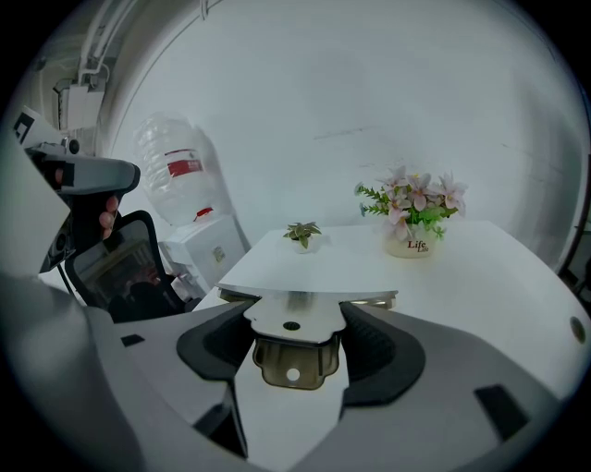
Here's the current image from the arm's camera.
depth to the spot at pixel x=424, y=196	0.179 meters
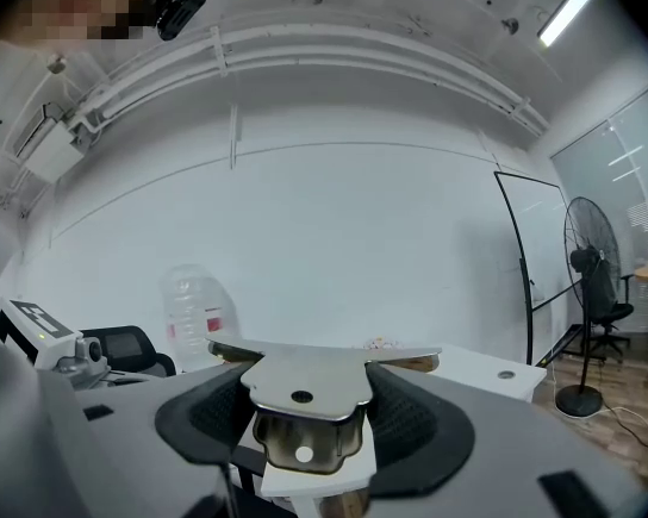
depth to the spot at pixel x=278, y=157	1.135 meters
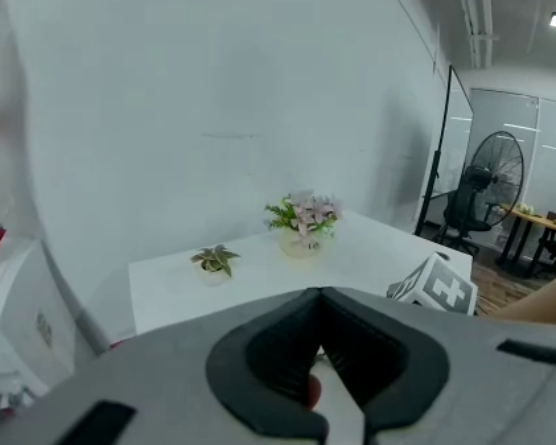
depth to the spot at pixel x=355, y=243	0.656 meters
